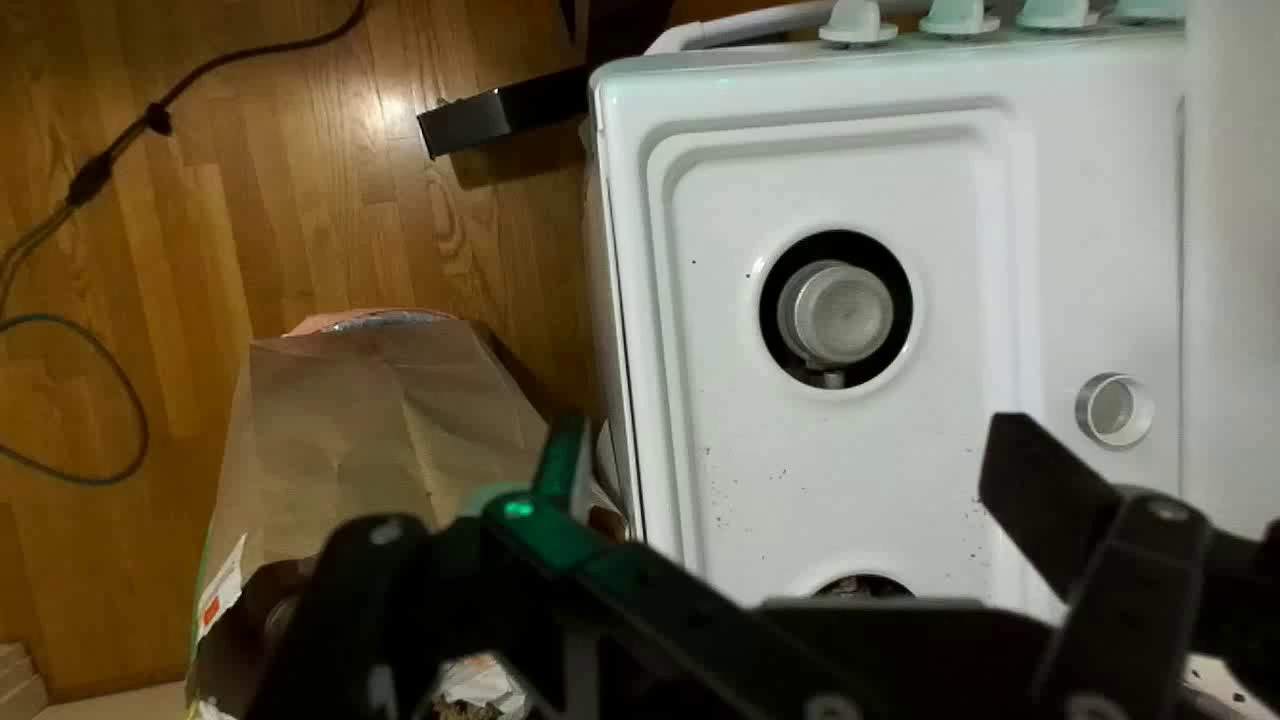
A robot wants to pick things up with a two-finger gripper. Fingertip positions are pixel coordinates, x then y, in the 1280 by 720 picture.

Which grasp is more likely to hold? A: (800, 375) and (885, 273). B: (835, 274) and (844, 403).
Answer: A

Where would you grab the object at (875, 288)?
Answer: [[779, 364], [879, 262]]

